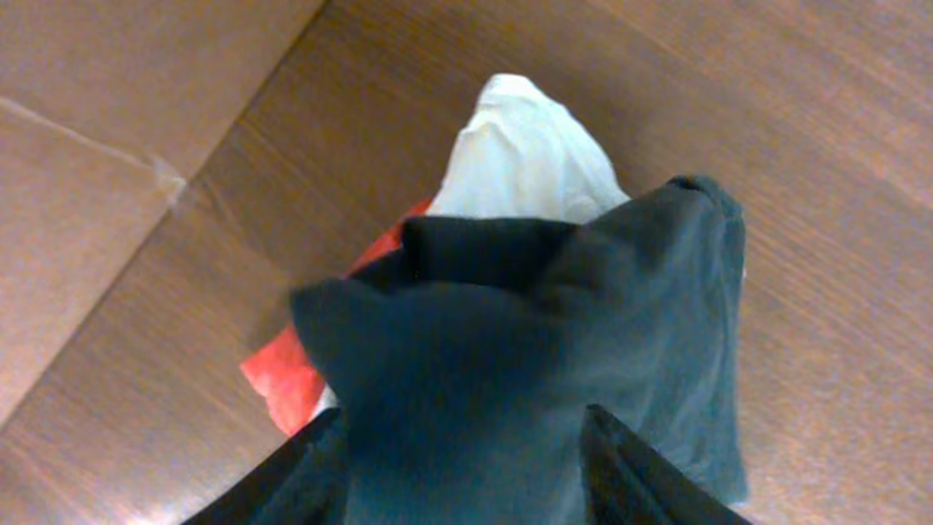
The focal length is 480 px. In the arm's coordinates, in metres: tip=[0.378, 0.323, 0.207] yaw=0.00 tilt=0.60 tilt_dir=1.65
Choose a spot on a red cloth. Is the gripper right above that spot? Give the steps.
Red cloth: at (273, 359)
Spot straight below the gripper: (482, 361)
Error right in the picture ≈ -0.131 m
Error up in the picture ≈ 0.000 m
Picture right, in the arm's axes = (cos(yaw), sin(yaw)) = (cos(0.00), sin(0.00)) = (1.000, 0.000)
Picture up, in the arm's axes = (-sin(yaw), cos(yaw)) = (0.000, 1.000)
Move = error right * picture right + error up * picture up = -0.131 * (1.000, 0.000) + 0.000 * (0.000, 1.000) = (-0.131, 0.000) m
Goal = tip + move = (0.378, 0.323) + (-0.131, 0.000) = (0.247, 0.323) m
Distance to move = sqrt((-0.131)^2 + 0.000^2) = 0.131 m
Lined up (within 0.02 m)? 0.131 >= 0.02, so no
